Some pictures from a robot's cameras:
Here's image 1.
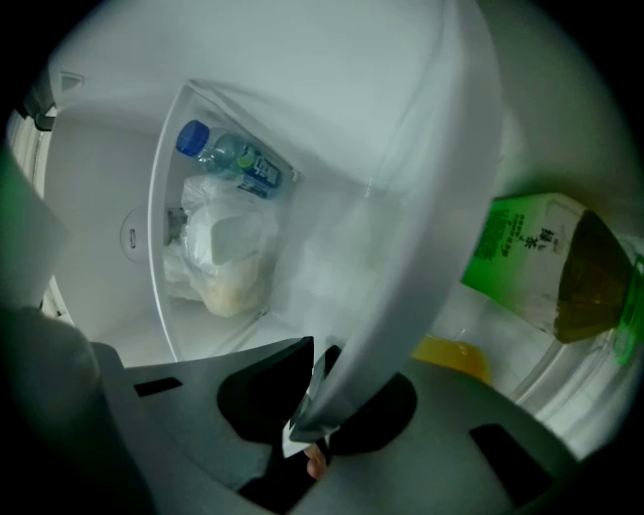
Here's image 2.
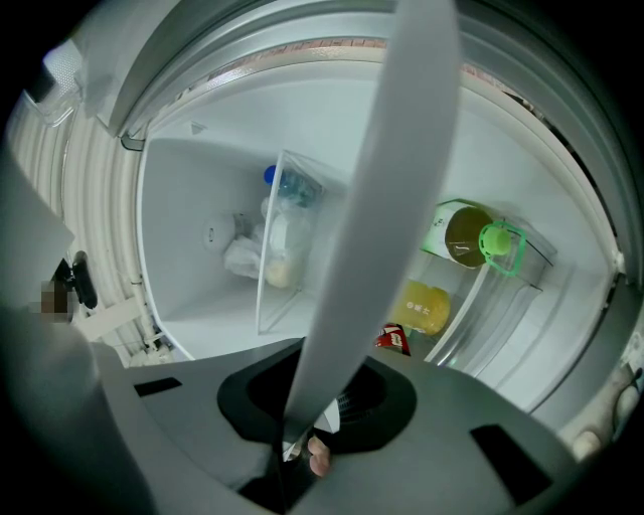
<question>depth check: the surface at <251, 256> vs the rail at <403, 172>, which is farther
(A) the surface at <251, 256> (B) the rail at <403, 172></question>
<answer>A</answer>
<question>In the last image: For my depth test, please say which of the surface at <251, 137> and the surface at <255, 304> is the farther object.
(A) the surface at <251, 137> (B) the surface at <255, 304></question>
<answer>B</answer>
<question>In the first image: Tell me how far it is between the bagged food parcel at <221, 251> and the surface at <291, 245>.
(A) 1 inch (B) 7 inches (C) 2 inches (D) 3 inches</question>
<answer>B</answer>
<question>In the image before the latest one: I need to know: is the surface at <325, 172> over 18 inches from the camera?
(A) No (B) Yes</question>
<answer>A</answer>
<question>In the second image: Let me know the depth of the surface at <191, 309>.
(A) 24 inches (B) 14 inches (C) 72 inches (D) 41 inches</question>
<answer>B</answer>
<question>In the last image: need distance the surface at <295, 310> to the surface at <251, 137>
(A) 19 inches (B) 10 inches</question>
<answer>A</answer>
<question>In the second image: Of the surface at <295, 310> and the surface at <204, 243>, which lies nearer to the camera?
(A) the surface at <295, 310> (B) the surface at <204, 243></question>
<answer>B</answer>
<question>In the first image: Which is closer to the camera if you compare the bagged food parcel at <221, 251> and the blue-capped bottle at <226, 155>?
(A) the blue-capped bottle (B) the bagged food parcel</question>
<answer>A</answer>
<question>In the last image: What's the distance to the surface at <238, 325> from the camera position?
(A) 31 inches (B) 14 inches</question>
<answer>B</answer>
